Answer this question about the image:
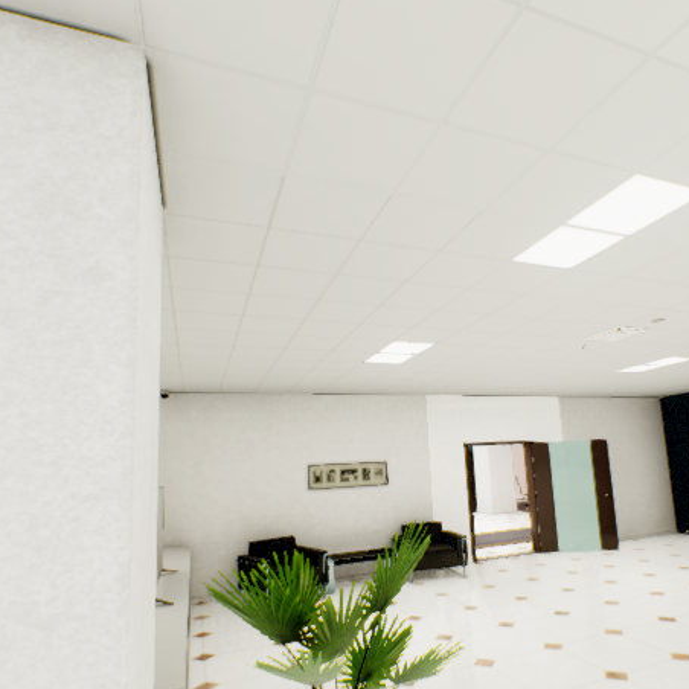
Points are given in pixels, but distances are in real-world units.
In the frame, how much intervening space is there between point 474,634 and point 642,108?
4715mm

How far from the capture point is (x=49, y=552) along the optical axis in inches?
48.3

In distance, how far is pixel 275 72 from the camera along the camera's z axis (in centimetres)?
172

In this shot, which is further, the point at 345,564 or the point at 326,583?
the point at 345,564

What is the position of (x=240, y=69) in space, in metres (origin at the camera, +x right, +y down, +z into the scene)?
(-0.32, -0.86, 1.71)

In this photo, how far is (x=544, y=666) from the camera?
3660mm

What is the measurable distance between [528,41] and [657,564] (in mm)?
8114

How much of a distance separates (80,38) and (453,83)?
1.12 metres

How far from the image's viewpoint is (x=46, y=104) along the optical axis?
1.52m

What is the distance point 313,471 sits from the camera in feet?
25.5

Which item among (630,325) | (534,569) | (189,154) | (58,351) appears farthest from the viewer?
(534,569)

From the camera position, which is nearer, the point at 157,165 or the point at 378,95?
the point at 378,95

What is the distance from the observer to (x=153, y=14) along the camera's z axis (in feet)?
5.05

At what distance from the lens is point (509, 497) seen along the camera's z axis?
15849 millimetres

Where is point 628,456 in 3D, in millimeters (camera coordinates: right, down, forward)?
(6116, 2407, 9629)

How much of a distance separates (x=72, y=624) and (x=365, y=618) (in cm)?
93

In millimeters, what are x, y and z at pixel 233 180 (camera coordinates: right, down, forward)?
(-463, -698, 2298)

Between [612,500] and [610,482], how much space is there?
34 centimetres

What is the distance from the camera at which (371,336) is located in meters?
4.77

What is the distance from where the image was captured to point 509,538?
403 inches

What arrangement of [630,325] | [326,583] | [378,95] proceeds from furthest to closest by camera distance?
[326,583] → [630,325] → [378,95]

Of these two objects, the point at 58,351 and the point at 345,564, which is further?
the point at 345,564

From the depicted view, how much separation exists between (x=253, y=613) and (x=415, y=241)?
2081mm
